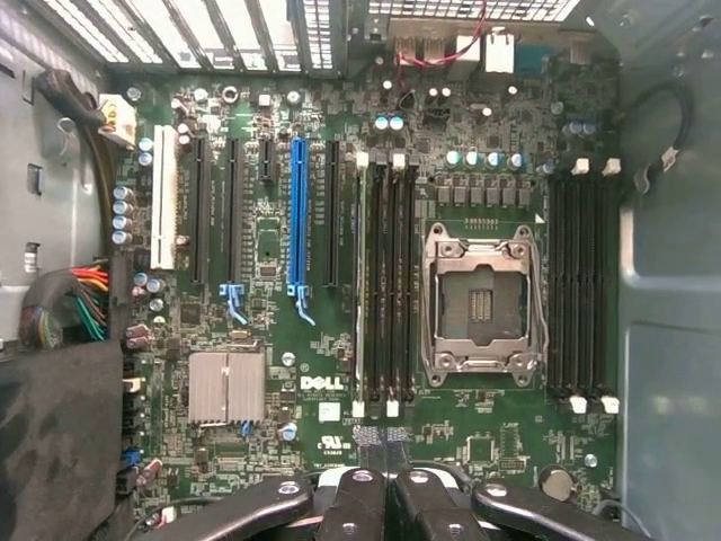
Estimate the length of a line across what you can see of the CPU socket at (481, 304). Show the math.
True size ≈ 8.4 cm
Endpoints: (481, 239), (481, 372)
Size in pixels = 372 - 239 = 133 px
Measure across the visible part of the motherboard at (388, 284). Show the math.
True size ≈ 30.3 cm
Endpoints: (133, 284), (614, 284)
Size in pixels = 614 - 133 = 481 px
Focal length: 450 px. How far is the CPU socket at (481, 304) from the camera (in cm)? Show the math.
Depth = focal length · true size / size in pixels = 450 · 8.4 / 133 = 28.4 cm
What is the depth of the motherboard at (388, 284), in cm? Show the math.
Depth = focal length · true size / size in pixels = 450 · 30.3 / 481 = 28.3 cm
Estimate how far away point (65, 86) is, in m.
0.217
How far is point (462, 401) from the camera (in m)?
0.282
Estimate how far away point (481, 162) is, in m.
0.285
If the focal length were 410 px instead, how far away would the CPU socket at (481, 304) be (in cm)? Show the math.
Depth = focal length · true size / size in pixels = 410 · 8.4 / 133 = 25.9 cm
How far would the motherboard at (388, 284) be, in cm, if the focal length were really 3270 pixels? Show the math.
Depth = focal length · true size / size in pixels = 3270 · 30.3 / 481 = 206.0 cm
